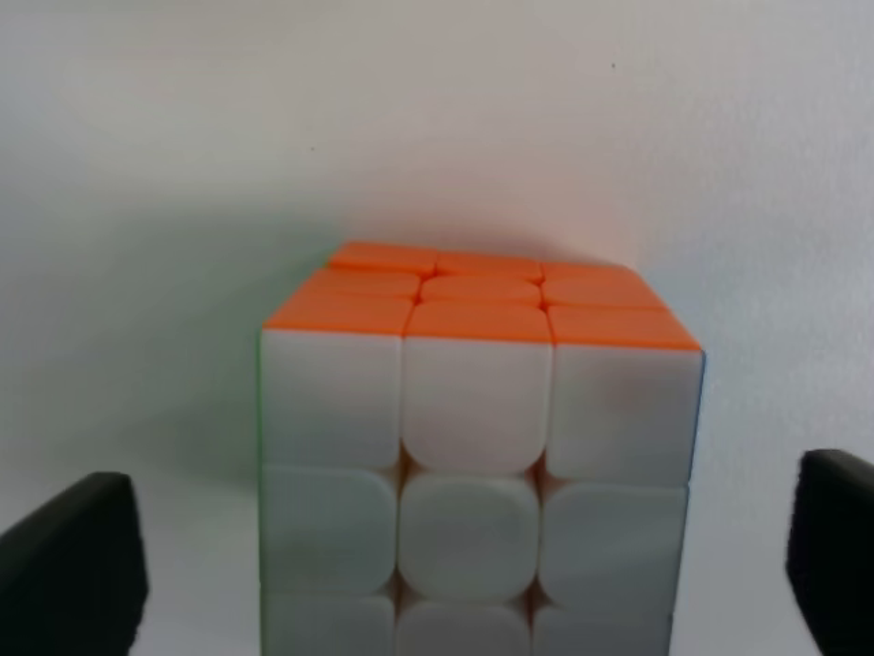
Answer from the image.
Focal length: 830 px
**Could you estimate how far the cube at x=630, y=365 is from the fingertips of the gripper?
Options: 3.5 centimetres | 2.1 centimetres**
3.5 centimetres

